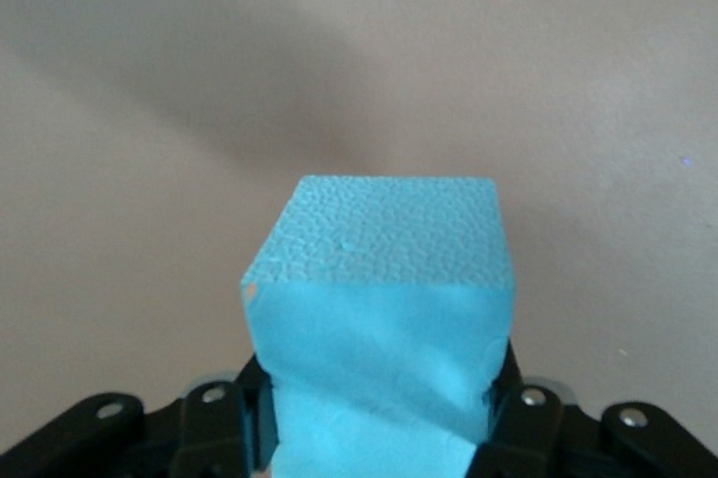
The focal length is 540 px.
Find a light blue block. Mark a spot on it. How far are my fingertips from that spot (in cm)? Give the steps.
Where the fingertips would meet: at (390, 364), depth ~ 16.4 cm
Light blue block: at (381, 286), depth ~ 11.4 cm
Forward = object depth - fingertip depth = 11.4 - 16.4 = -5.0 cm
Right of the fingertips ~ 0.1 cm
Down from the fingertips ~ -3.6 cm
Distance = sqrt(forward**2 + right**2 + down**2) = sqrt((-5.0)**2 + 0.1**2 + (-3.6)**2) = 6.2 cm
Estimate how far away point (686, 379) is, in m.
0.31
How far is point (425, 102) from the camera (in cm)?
27.4
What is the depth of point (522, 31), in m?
0.26
